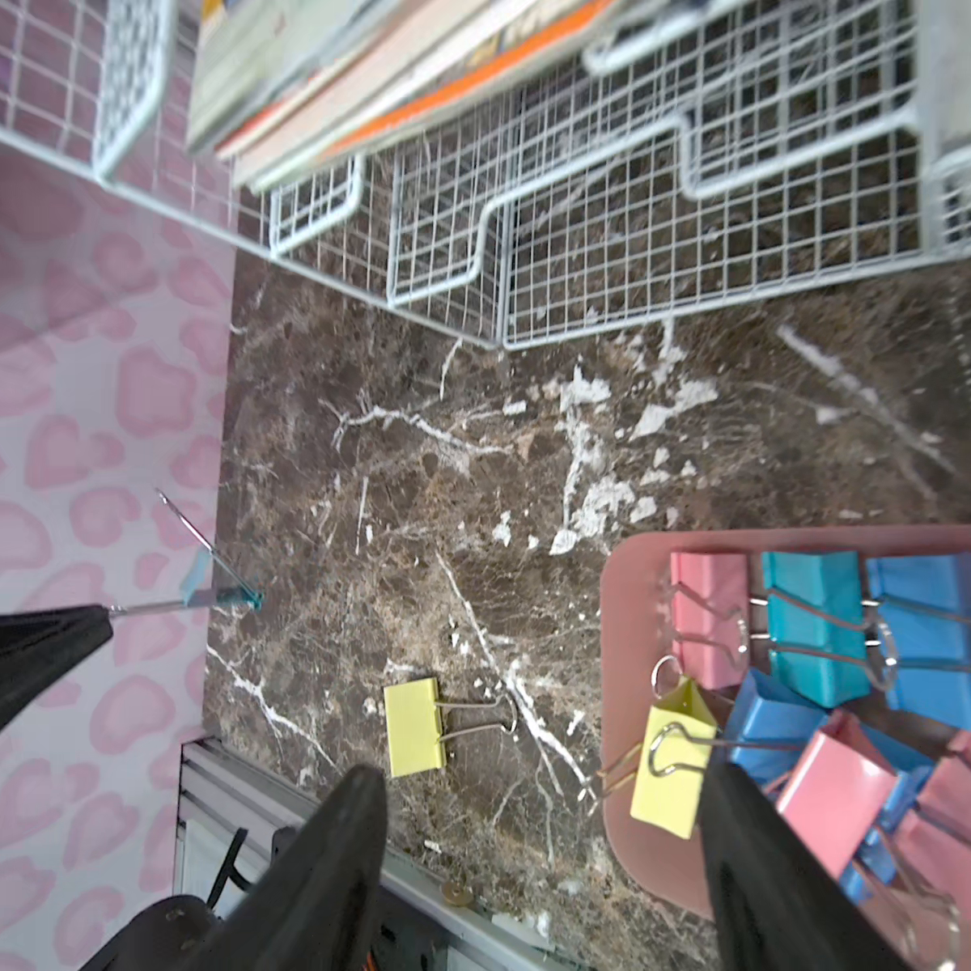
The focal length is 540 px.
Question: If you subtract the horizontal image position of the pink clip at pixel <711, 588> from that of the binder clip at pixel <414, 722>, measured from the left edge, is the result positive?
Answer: no

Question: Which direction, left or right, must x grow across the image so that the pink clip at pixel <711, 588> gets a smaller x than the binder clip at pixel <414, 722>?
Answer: left

